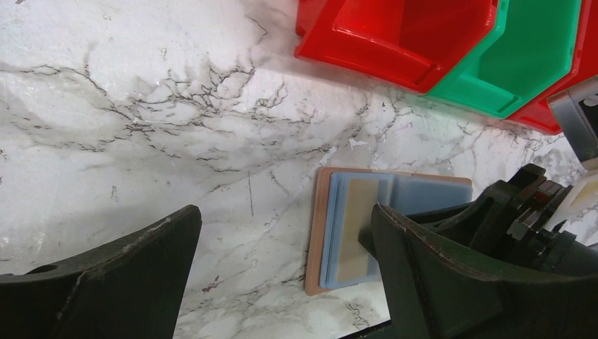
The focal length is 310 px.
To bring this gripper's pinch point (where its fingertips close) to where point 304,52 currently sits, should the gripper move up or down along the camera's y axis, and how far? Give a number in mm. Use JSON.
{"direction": "up", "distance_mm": 93}

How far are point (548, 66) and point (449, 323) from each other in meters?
0.299

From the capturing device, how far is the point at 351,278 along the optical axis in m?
0.257

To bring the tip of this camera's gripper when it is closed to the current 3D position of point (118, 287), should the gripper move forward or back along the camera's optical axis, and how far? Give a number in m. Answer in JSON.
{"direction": "back", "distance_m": 0.069}

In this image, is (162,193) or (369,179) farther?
(369,179)

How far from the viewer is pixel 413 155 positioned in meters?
0.293

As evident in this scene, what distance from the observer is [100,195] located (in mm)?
172

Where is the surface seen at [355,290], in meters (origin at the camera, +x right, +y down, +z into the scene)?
(0.049, 0.107, 0.277)

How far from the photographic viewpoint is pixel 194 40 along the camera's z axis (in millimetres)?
187

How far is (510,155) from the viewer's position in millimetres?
381

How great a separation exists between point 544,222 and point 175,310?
176 millimetres

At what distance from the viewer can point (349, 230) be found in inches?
9.83

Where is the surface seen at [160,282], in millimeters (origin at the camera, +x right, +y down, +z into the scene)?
(-49, 38, 105)

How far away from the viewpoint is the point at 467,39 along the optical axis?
210mm

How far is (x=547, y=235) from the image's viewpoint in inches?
5.77

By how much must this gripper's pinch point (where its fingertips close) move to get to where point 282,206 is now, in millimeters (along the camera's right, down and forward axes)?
(-8, 6, 81)

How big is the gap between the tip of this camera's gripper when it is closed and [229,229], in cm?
7.8

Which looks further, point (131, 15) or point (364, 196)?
point (364, 196)

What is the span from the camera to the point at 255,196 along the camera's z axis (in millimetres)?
218

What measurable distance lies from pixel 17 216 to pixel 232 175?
11.4 cm

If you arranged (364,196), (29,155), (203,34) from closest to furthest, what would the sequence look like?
1. (29,155)
2. (203,34)
3. (364,196)

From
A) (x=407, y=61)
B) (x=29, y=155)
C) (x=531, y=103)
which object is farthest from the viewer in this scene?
(x=531, y=103)

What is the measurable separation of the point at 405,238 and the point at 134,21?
0.592ft

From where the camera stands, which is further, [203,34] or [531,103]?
[531,103]

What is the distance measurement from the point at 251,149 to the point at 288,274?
103 mm

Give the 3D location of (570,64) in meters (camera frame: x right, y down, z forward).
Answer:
(0.232, -0.094, 0.262)

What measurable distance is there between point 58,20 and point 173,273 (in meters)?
0.143
